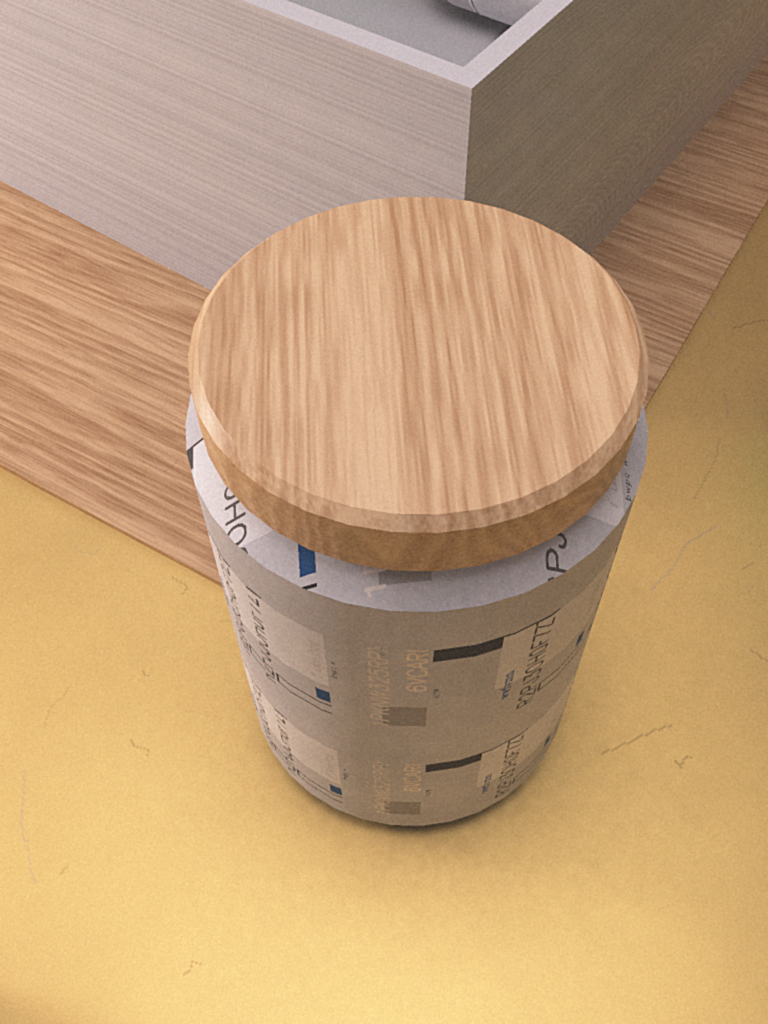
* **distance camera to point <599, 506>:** 17.2 centimetres
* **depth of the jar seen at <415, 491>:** 15.3 centimetres
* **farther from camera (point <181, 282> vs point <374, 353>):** point <181, 282>
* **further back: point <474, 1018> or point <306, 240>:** point <474, 1018>
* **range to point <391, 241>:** 18.7 centimetres
